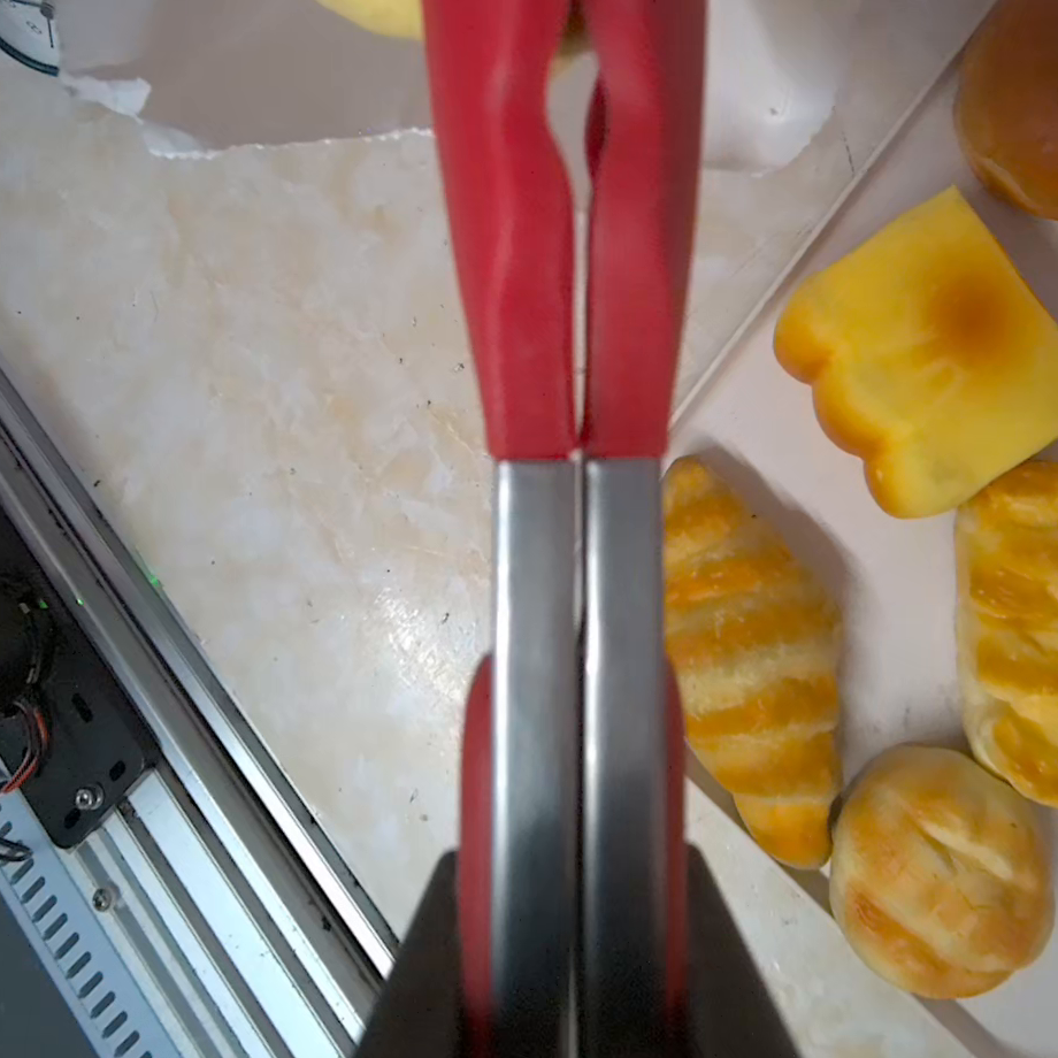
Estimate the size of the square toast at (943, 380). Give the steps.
Actual size ≈ 8.9 cm
Opposite edges: (853, 250), (1005, 470)
Size in the image = √((1005 - 853)² + (470 - 250)²) = 267 px
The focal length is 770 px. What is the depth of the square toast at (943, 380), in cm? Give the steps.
Distance from the camera = focal length × actual size / size in the image = 770 × 8.9 / 267 = 25.7 cm
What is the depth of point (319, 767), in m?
0.370
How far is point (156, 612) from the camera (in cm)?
39.3
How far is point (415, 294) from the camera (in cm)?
37.0
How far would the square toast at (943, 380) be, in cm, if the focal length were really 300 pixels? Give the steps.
Distance from the camera = focal length × actual size / size in the image = 300 × 8.9 / 267 = 10.0 cm
